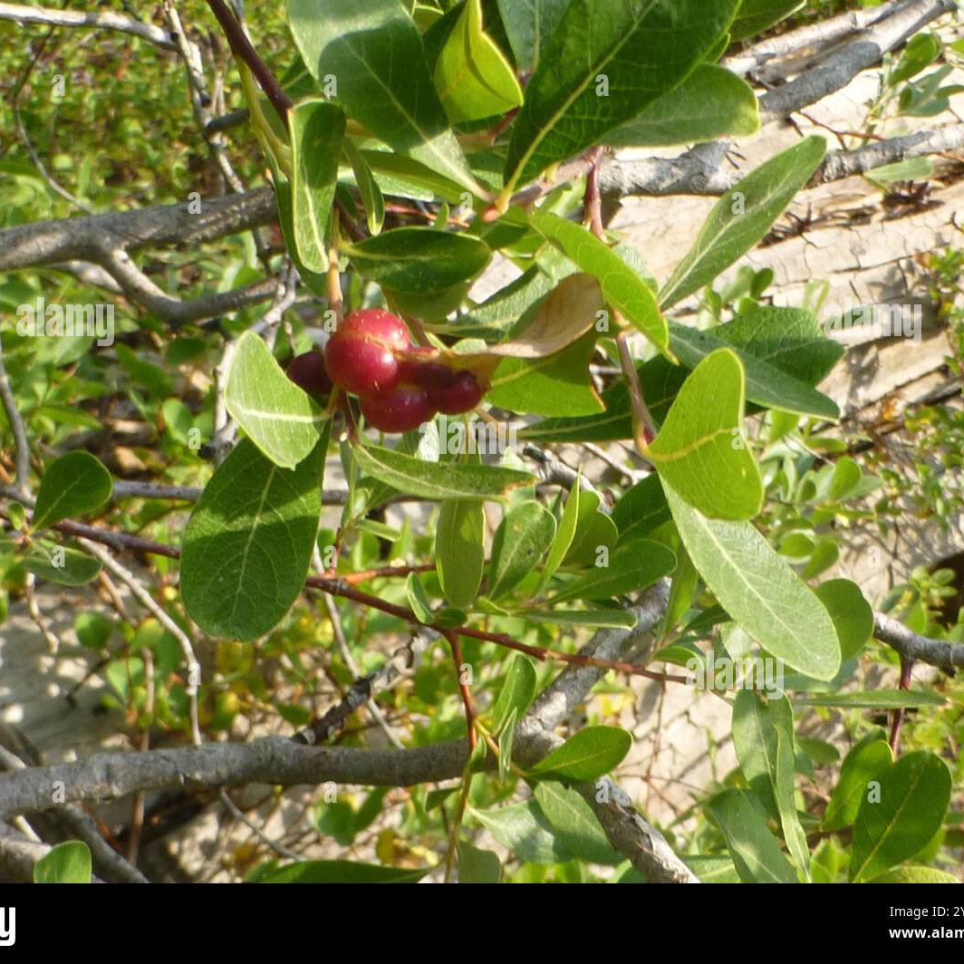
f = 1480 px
the green leaf at x=250, y=541 observed depth = 172 mm
estimated depth of the cluster of red berries at x=386, y=373 = 157 mm
distance between the surface at x=301, y=749 and the green leaf at x=250, y=541 = 84 mm
nearer item, the dark red fruit at x=366, y=351 vs the surface at x=301, y=749 = the dark red fruit at x=366, y=351
